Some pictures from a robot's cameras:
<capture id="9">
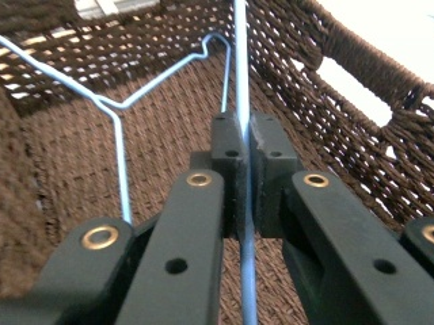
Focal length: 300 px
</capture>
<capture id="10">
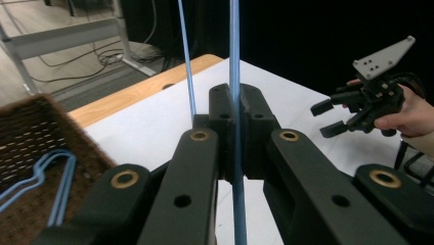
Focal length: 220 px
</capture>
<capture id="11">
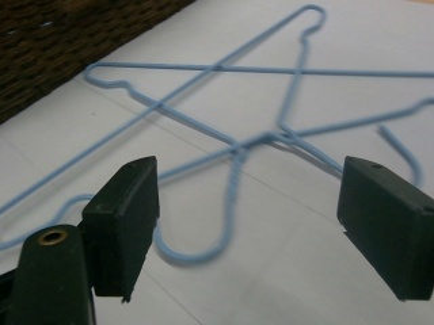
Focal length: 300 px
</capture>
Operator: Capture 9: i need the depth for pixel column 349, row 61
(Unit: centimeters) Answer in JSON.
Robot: {"estimate_cm": 23.3}
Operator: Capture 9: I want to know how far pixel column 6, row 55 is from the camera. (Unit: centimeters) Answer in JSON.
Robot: {"estimate_cm": 25.1}
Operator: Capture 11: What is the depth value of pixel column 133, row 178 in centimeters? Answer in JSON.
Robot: {"estimate_cm": 8.4}
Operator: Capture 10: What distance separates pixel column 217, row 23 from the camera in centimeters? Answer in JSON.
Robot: {"estimate_cm": 148.5}
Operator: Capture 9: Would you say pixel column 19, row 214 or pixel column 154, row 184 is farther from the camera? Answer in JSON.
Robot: {"estimate": "pixel column 154, row 184"}
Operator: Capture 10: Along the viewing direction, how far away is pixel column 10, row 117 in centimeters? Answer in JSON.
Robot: {"estimate_cm": 29.2}
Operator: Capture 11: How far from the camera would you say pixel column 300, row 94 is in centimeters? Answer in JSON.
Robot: {"estimate_cm": 25.5}
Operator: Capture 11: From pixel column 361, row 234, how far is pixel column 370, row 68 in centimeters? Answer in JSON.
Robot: {"estimate_cm": 23.0}
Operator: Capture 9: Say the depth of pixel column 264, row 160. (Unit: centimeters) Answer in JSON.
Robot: {"estimate_cm": 8.5}
